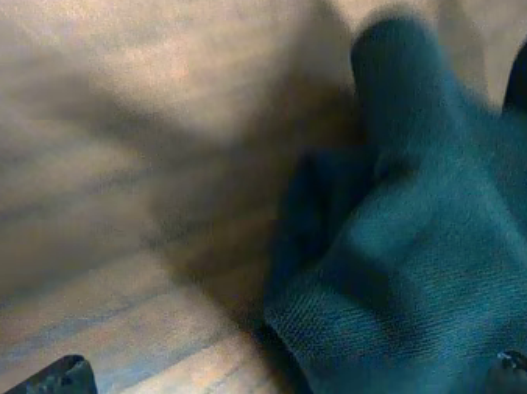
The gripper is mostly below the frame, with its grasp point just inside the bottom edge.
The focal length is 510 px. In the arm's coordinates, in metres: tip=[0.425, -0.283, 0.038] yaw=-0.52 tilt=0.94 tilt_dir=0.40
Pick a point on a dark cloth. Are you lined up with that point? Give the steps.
Dark cloth: at (449, 223)
Spot straight below the gripper: (176, 366)
Offset right in the image ~ 0.053 m
Offset up in the image ~ 0.037 m
Image right, in the arm's axes = (cos(yaw), sin(yaw)) = (cos(-0.52), sin(-0.52)) = (0.868, -0.497)
Image up, in the arm's axes = (-sin(yaw), cos(yaw)) = (0.497, 0.868)
Move = offset right * image right + offset up * image up = 0.053 * (0.868, -0.497) + 0.037 * (0.497, 0.868) = (0.064, 0.006) m
Target = tip + move = (0.425, -0.283) + (0.064, 0.006) = (0.489, -0.277) m
Length of the move = sqrt(0.064**2 + 0.006**2) = 0.064 m
Lined up (within 0.02 m)? 0.064 >= 0.02, so no
